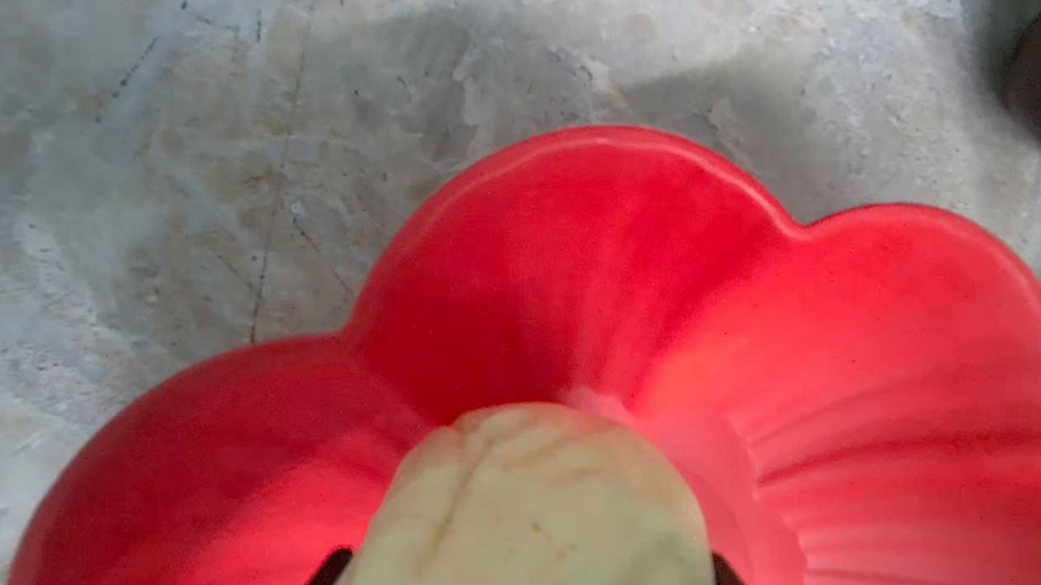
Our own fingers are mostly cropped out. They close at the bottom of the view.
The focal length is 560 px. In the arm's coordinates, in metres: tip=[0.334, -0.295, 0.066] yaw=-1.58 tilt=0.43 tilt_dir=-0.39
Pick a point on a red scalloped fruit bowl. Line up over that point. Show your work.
Red scalloped fruit bowl: at (840, 362)
Spot straight below the gripper: (512, 581)
Offset right in the picture ≈ 0.091 m
Offset up in the picture ≈ 0.023 m
Picture right, in the arm's axes = (cos(yaw), sin(yaw)) = (cos(-1.58), sin(-1.58)) = (-0.009, -1.000)
Picture up, in the arm's axes = (-sin(yaw), cos(yaw)) = (1.000, -0.009)
Move = offset right × picture right + offset up × picture up = 0.091 × (-0.009, -1.000) + 0.023 × (1.000, -0.009) = (0.022, -0.091) m
New position = tip + move = (0.334, -0.295) + (0.022, -0.091) = (0.356, -0.386) m
Distance to move = √(0.022² + (-0.091)²) = 0.094 m
Lined up before the move (within 0.02 m)? 0.094 ≥ 0.02, so no
